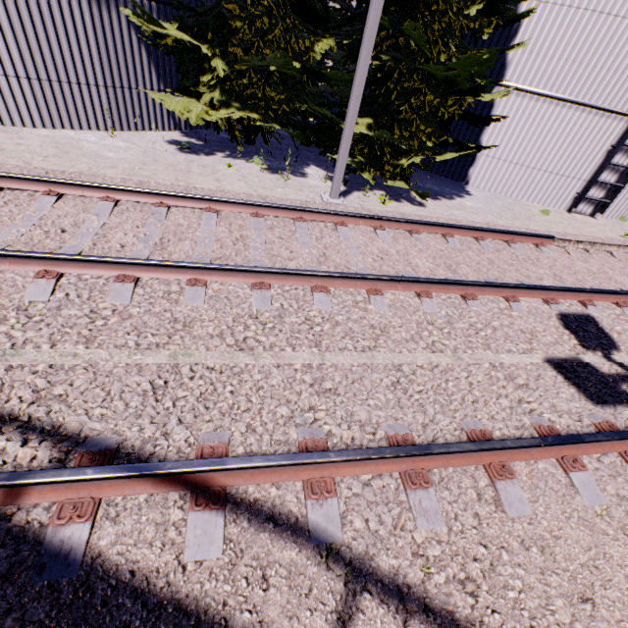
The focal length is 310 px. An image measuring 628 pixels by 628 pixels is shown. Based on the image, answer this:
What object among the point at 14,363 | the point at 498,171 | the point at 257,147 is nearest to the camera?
the point at 14,363

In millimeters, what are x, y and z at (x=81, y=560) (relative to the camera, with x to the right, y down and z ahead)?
(-1328, 1412, 1797)

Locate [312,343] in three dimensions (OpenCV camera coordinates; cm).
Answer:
(-2, 34, 361)

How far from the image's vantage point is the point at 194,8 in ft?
24.2

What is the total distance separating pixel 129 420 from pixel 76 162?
645 centimetres

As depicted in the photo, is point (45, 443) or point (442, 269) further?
point (442, 269)

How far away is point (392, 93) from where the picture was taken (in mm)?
7641

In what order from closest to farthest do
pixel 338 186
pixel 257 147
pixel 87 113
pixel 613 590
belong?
1. pixel 613 590
2. pixel 338 186
3. pixel 87 113
4. pixel 257 147

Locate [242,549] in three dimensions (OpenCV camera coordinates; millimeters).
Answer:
(-448, 1479, 1977)

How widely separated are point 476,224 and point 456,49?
14.5 feet

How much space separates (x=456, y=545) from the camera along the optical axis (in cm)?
221

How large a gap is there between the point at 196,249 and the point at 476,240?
18.2 ft

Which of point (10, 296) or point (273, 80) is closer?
point (10, 296)

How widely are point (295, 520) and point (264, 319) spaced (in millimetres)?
2117

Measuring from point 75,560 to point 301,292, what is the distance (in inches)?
122

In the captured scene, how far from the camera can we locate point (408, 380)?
3408 millimetres

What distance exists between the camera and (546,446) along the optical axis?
9.27 feet

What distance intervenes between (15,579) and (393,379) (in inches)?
121

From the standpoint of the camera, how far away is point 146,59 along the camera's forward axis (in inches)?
312

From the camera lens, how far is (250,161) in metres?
8.05

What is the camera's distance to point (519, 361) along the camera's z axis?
4.13 meters

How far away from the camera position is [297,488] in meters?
2.30

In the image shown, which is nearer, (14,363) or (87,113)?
(14,363)
